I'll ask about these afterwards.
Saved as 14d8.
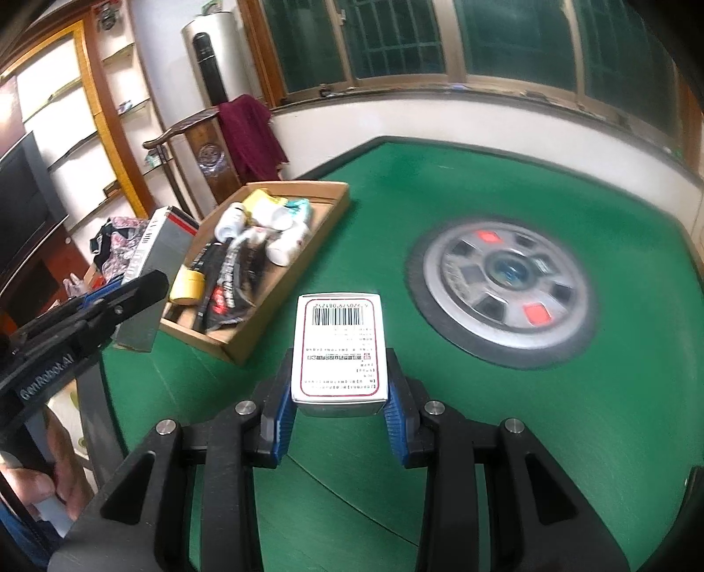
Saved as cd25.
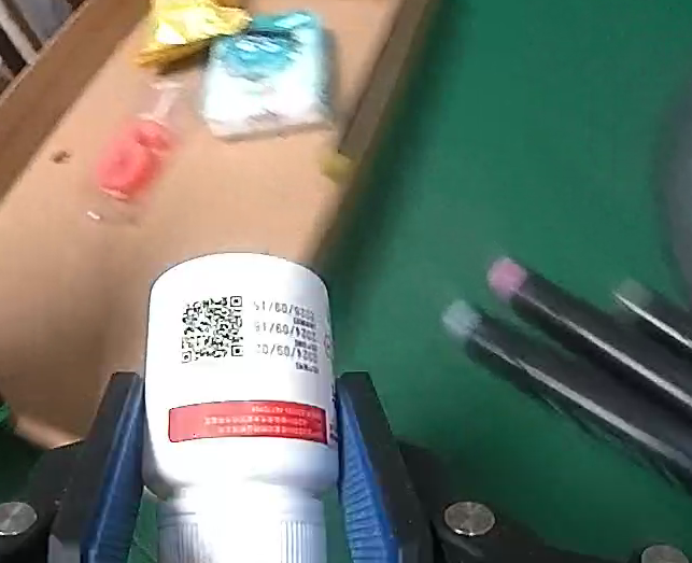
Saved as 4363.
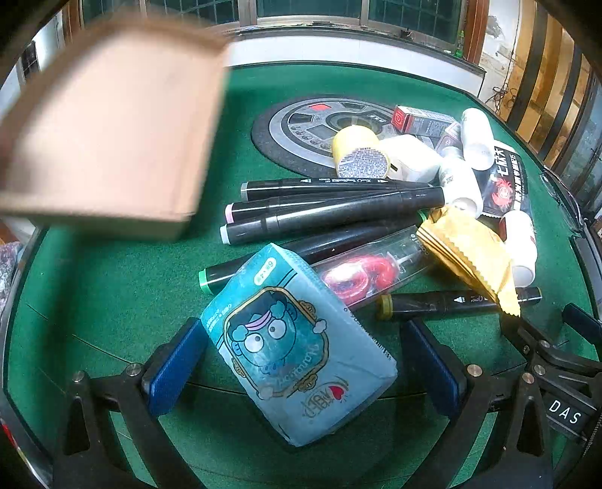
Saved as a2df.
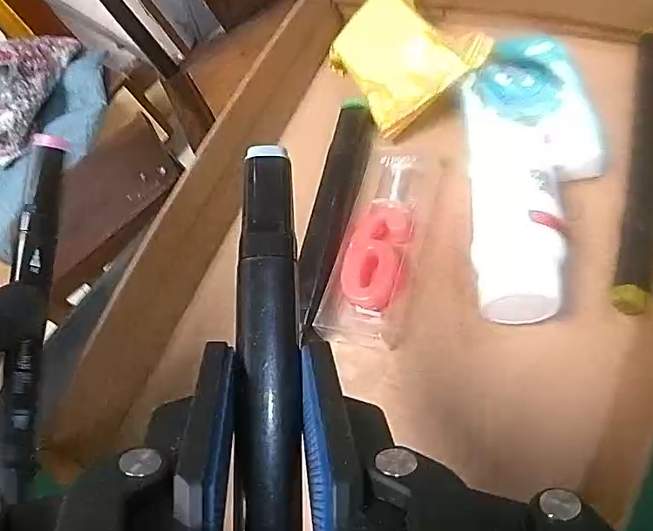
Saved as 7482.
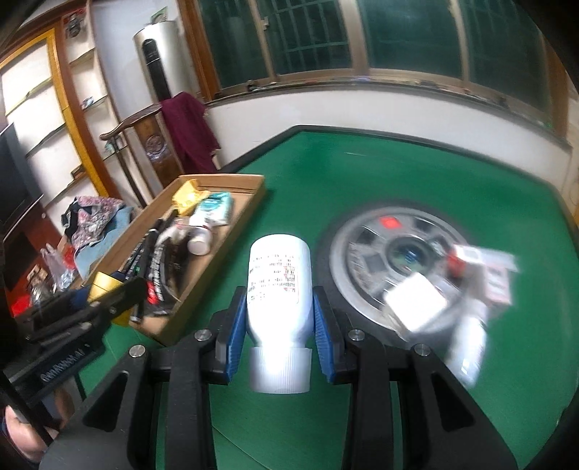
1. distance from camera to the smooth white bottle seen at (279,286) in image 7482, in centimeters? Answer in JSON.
{"answer_cm": 10.2}
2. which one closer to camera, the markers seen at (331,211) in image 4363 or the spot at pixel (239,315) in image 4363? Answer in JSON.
{"answer": "spot at pixel (239,315) in image 4363"}
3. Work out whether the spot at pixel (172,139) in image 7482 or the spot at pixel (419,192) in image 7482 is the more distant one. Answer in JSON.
{"answer": "spot at pixel (172,139) in image 7482"}
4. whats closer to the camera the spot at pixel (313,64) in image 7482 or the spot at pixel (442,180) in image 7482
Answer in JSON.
{"answer": "spot at pixel (442,180) in image 7482"}
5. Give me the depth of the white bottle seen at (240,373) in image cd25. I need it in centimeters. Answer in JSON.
{"answer_cm": 10.1}
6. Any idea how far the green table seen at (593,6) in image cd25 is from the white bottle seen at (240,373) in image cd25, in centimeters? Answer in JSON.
{"answer_cm": 29.4}
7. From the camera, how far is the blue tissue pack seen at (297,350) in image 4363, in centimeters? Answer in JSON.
{"answer_cm": 8.0}
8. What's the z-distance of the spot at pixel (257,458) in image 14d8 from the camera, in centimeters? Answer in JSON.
{"answer_cm": 6.5}
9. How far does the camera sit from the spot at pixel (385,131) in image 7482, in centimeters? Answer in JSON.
{"answer_cm": 103.2}
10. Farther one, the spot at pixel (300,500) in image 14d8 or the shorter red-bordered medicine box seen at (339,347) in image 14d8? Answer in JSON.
{"answer": "spot at pixel (300,500) in image 14d8"}
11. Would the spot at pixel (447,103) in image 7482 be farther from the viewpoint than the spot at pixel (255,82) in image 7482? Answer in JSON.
{"answer": false}
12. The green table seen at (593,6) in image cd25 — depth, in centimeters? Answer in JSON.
{"answer_cm": 30.6}
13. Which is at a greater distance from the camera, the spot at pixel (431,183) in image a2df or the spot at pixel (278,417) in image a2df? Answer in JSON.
{"answer": "spot at pixel (431,183) in image a2df"}
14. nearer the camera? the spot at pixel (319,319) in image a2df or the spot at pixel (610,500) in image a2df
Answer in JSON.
{"answer": "spot at pixel (610,500) in image a2df"}
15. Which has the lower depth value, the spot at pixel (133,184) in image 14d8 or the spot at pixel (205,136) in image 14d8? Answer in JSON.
{"answer": "spot at pixel (205,136) in image 14d8"}
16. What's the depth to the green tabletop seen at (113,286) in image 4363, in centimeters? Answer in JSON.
{"answer_cm": 12.5}
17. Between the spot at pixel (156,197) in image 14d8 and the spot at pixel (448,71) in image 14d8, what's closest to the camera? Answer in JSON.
{"answer": "spot at pixel (448,71) in image 14d8"}
